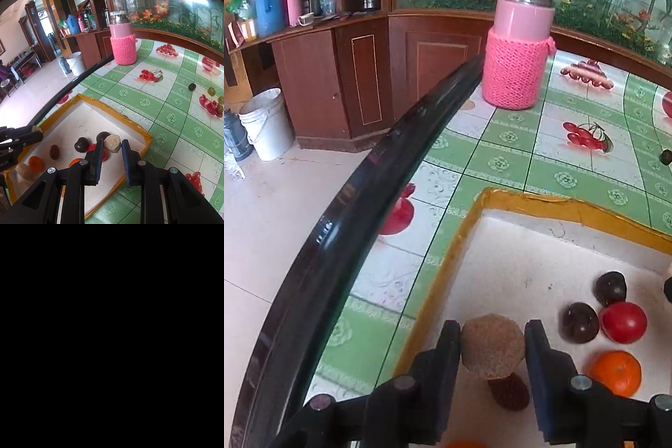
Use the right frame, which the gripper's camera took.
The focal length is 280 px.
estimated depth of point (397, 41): 106.6 cm.
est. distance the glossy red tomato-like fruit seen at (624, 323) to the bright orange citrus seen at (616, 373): 3.6 cm.
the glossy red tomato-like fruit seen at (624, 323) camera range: 14.6 cm.
